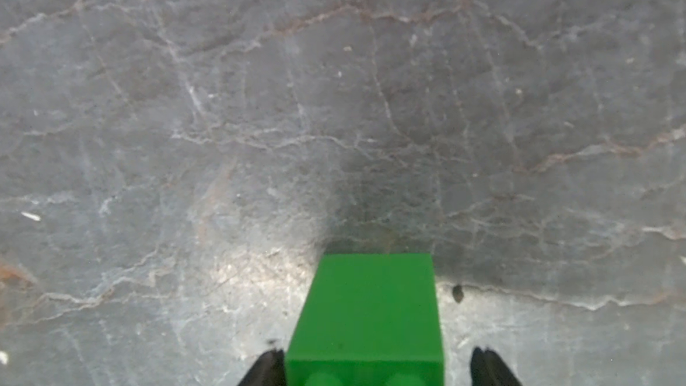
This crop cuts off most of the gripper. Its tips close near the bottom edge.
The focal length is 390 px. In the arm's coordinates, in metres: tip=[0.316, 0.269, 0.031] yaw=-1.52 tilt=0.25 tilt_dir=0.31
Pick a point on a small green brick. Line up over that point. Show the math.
Small green brick: pixel (368, 375)
Spot straight below the gripper: (382, 372)
Gap right in the picture ≈ -0.001 m
Gap up in the picture ≈ 0.013 m
Picture right, in the arm's axes = (cos(yaw), sin(yaw)) = (cos(-1.52), sin(-1.52)) = (0.051, -0.999)
Picture up, in the arm's axes = (-sin(yaw), cos(yaw)) = (0.999, 0.051)
Move = gap right · picture right + gap up · picture up = -0.001 · (0.051, -0.999) + 0.013 · (0.999, 0.051) = (0.013, 0.002) m
Target = tip + move = (0.316, 0.269) + (0.013, 0.002) = (0.329, 0.271) m
Distance to move = √(0.013² + 0.002²) = 0.013 m
Lined up already (within 0.02 m)? 0.013 < 0.02, so yes
